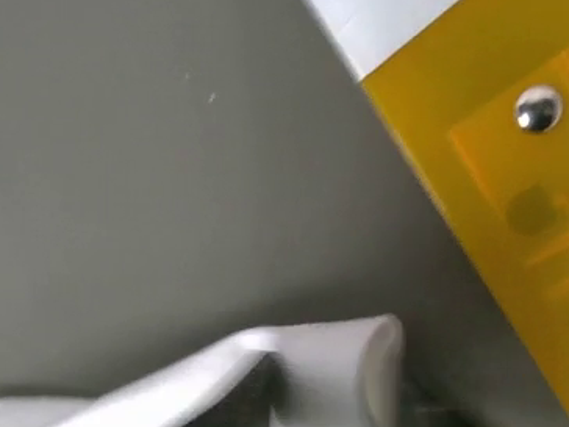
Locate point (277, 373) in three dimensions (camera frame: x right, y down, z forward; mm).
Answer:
(-2, 38, 142)

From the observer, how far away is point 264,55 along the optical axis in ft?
0.485

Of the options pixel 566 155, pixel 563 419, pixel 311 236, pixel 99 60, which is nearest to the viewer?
pixel 566 155

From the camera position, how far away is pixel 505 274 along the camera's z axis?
0.112 m

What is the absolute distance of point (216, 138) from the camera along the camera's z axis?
160 mm

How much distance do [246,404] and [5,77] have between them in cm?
13.9

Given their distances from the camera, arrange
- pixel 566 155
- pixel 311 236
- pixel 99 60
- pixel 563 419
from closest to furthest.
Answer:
pixel 566 155 → pixel 563 419 → pixel 311 236 → pixel 99 60

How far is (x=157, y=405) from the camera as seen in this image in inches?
7.02

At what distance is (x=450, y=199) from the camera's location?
114 mm

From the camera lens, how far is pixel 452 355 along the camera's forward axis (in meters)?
0.138

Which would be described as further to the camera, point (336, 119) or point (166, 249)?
point (166, 249)

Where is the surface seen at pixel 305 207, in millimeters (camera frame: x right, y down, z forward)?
(5, -1, 150)

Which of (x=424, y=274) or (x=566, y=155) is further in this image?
(x=424, y=274)

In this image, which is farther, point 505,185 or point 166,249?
point 166,249

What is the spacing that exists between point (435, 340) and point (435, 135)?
0.052 meters

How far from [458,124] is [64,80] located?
119 millimetres

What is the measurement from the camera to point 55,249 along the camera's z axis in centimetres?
20.2

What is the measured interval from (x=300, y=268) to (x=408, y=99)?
5.7 centimetres

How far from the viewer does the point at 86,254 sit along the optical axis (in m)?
0.195

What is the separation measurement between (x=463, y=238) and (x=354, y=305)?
0.141ft

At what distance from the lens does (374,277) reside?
0.145 m

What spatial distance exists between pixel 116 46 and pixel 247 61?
0.135 feet

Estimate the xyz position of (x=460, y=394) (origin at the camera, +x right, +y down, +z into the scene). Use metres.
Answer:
(0.042, 0.043, 0.139)
